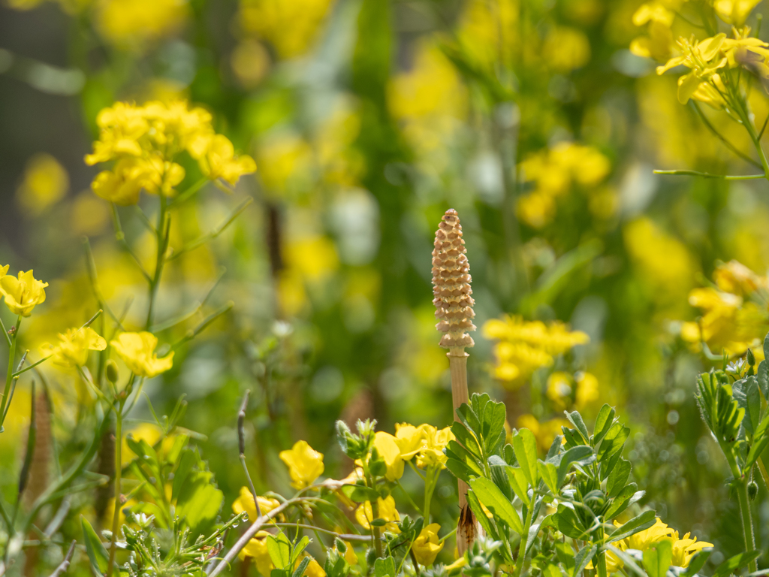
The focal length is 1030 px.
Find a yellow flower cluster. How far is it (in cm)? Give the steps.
Pixel: (159, 150)
Edge pixels: (85, 158), (248, 156)
Size in the image = √((248 - 85)² + (158 - 156)²) = 163 px
Physical size ≈ 7.6 cm
Distance from the camera = focal length × physical size / size in the image = 1030 × 7.6 / 163 = 48.0 cm
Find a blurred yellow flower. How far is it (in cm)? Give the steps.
Pixel: (526, 346)
Edge pixels: (493, 353), (585, 333)
Size in the image = √((585 - 493)² + (353 - 333)²) = 94 px
Physical size ≈ 4.7 cm
Distance from the camera = focal length × physical size / size in the image = 1030 × 4.7 / 94 = 51.5 cm
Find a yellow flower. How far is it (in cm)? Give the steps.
Pixel: (73, 347)
Edge pixels: (43, 356), (103, 339)
Size in the image = √((103 - 43)² + (356 - 339)²) = 62 px
Physical size ≈ 2.3 cm
Distance from the camera = focal length × physical size / size in the image = 1030 × 2.3 / 62 = 38.2 cm
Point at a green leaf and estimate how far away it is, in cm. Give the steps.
Pixel: (497, 503)
Edge pixels: (474, 479), (522, 532)
Size in the image = √((522 - 474)² + (532 - 479)²) = 72 px
Physical size ≈ 2.4 cm
Distance from the camera = focal length × physical size / size in the image = 1030 × 2.4 / 72 = 34.3 cm
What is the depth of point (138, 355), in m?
0.377
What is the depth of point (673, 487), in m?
0.490
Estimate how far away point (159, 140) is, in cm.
48.0
